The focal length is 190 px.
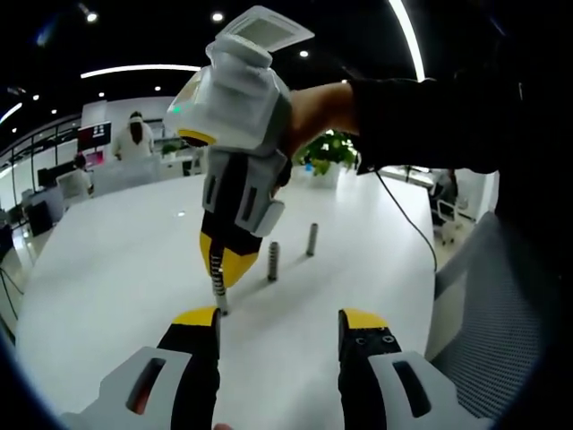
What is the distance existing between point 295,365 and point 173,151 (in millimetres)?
3673

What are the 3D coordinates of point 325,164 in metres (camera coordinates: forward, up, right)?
(0.816, 0.260, 0.183)

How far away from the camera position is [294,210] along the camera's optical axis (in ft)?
1.789

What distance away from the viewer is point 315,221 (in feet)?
1.555

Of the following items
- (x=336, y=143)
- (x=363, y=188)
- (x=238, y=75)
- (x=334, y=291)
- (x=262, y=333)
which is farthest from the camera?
(x=363, y=188)

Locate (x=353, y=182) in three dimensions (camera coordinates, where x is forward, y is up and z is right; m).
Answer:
(1.143, 0.254, 0.437)

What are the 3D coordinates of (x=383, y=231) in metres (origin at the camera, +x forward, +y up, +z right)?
(0.439, -0.024, 0.253)

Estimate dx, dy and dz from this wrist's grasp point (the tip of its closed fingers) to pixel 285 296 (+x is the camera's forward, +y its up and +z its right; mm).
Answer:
(114, -37, -3)

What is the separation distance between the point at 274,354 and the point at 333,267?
178 millimetres

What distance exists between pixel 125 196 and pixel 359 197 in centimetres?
103.6

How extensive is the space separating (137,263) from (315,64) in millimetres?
4460

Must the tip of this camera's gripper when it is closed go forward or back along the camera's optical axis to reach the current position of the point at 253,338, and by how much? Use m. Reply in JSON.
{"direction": "forward", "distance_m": 0.051}

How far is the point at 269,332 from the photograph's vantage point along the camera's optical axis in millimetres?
175

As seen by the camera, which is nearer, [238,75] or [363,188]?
[238,75]

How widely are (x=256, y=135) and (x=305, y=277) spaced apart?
8.61 inches

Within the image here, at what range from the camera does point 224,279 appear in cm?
16.6

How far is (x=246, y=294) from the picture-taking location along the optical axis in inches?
8.97

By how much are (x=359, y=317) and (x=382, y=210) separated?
0.622 m

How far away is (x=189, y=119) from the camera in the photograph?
0.080 meters

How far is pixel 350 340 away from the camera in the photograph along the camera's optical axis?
76mm

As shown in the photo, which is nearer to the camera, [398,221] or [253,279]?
[253,279]

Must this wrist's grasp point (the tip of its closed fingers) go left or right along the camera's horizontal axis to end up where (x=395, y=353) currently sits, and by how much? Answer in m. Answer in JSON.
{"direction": "right", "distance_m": 0.045}

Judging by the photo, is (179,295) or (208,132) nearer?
(208,132)

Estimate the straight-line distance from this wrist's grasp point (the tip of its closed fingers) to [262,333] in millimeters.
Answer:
86

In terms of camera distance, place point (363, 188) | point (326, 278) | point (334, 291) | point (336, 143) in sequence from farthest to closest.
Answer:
1. point (363, 188)
2. point (336, 143)
3. point (326, 278)
4. point (334, 291)

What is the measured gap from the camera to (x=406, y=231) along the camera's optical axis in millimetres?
452

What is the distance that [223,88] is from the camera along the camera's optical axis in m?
0.079
